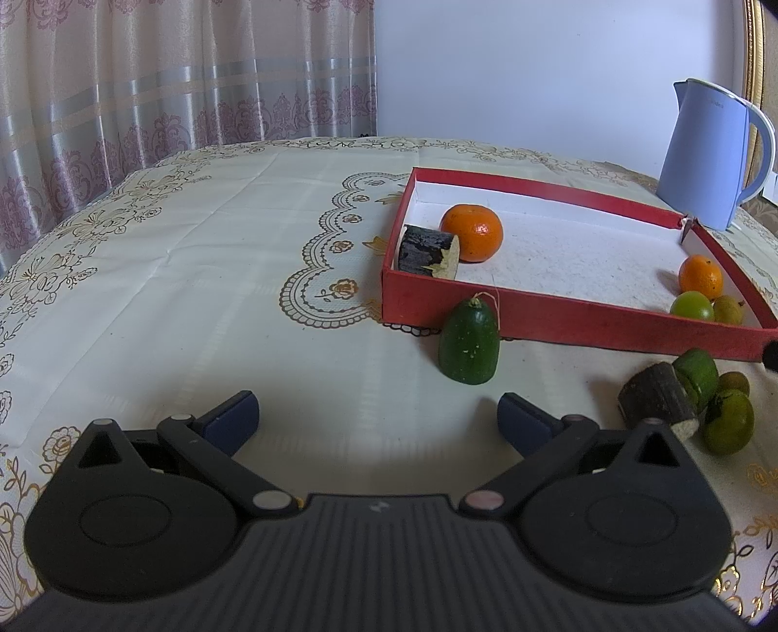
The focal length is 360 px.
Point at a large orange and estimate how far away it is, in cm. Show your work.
Location: (472, 233)
Edges: (457, 204), (491, 257)
Size in pixels = √((491 − 457)² + (257 − 204)²) = 63 px
Physical size ≈ 4.2 cm
Depth = focal length × physical size / size in pixels = 360 × 4.2 / 63 = 24.0 cm
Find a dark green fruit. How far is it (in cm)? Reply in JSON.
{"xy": [469, 345], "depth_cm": 15.5}
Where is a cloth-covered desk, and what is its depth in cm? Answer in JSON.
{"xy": [195, 302], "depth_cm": 21.3}
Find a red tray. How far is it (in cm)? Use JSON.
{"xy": [559, 324], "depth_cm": 17.4}
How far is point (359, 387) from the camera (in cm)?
16.4
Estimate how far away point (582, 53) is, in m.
0.755
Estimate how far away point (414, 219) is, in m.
0.301
